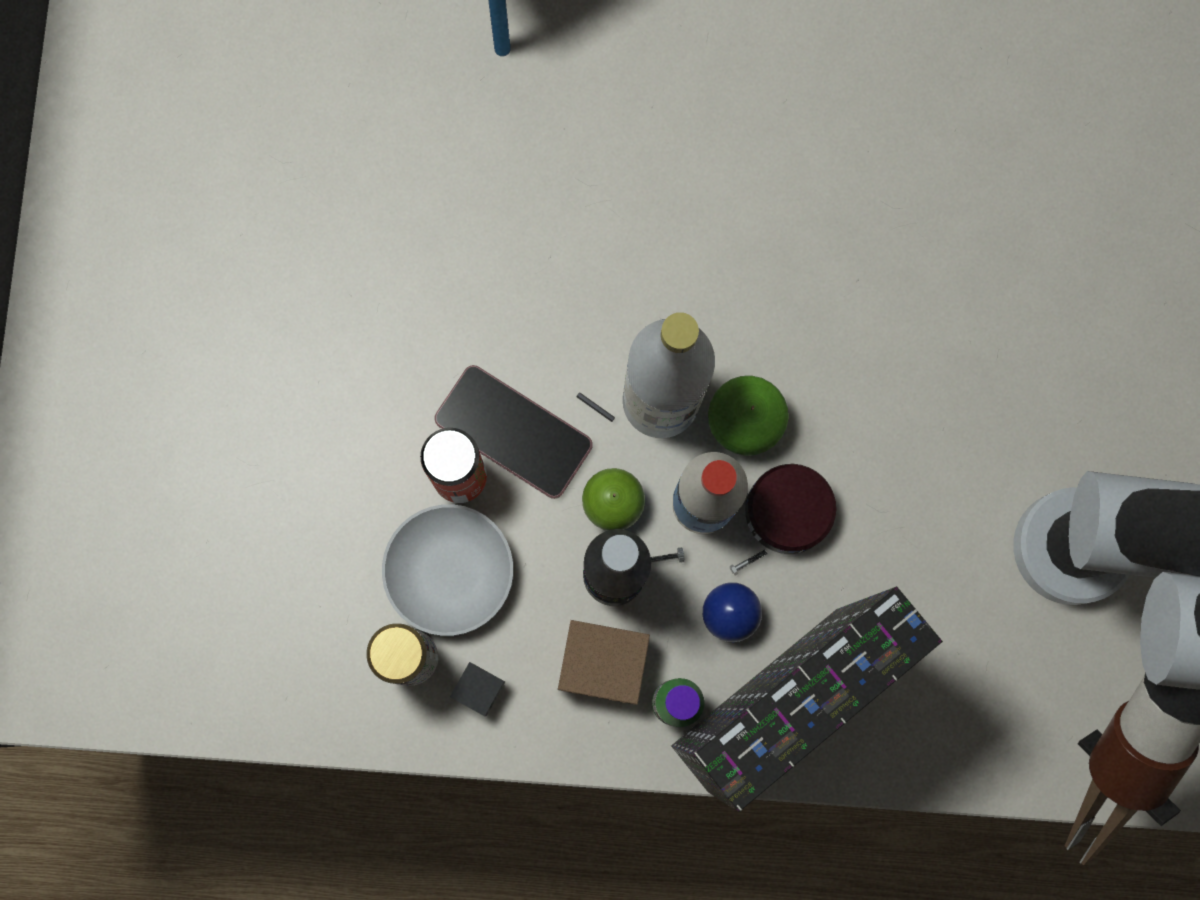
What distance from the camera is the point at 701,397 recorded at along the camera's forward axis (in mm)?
1458

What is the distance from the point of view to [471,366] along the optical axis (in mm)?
1598

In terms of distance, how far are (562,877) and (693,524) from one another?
0.919 meters

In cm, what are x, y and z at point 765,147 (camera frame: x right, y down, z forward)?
(16.8, -30.7, 164.6)

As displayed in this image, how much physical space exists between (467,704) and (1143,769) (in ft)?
1.969

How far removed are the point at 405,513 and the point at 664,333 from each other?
0.399m

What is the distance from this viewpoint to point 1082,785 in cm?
155.1

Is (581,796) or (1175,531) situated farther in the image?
(581,796)

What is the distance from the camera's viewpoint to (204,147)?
1637 mm

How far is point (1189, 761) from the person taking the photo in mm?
1301

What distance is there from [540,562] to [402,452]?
17.3cm

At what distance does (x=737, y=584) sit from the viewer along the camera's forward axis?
1.536 metres

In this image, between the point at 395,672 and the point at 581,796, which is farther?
the point at 581,796

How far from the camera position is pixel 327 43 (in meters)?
1.656

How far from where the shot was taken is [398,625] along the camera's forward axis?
1434 mm

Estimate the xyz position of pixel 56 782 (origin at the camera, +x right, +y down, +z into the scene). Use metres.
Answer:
(-0.762, 0.466, 2.278)

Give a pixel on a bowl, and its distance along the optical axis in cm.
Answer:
(447, 569), 157.0 cm

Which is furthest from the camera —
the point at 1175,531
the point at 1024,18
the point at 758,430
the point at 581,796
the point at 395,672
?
the point at 581,796
